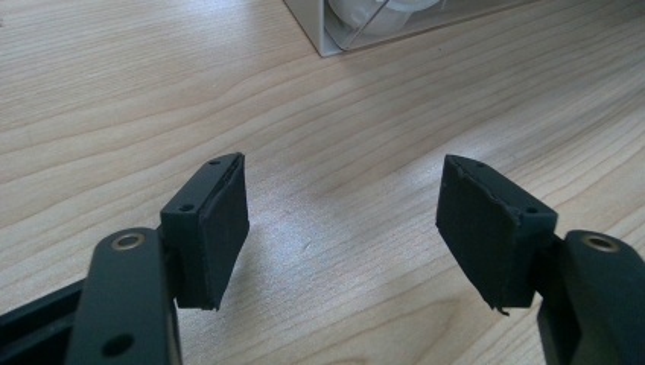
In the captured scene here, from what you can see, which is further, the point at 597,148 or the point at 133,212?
the point at 597,148

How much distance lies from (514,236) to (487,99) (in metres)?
0.115

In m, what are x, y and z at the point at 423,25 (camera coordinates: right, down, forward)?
(0.058, -0.088, 0.183)

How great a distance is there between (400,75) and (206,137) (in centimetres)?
9.9

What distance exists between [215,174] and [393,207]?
7.3 cm

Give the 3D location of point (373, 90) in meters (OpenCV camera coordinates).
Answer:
(0.025, -0.044, 0.159)

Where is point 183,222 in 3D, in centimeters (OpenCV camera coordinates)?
(-2.9, 0.9, 6.9)

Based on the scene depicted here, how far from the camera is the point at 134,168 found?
0.424 ft

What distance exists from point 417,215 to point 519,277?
0.058m

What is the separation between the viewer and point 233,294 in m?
0.111

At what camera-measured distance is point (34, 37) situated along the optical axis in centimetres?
15.7

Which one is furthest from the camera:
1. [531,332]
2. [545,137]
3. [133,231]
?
[545,137]

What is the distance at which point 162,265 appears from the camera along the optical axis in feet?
0.204

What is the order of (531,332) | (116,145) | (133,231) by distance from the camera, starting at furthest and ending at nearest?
(116,145)
(531,332)
(133,231)

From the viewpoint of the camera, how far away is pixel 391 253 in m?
0.122

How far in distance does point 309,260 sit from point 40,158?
0.370ft

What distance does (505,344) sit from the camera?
0.110 metres

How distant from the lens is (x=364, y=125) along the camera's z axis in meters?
0.148

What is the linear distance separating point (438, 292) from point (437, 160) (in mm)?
56

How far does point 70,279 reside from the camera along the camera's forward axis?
0.357ft

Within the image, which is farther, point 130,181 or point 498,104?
point 498,104

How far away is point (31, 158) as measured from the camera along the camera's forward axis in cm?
12.8

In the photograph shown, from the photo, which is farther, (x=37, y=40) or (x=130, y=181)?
(x=37, y=40)
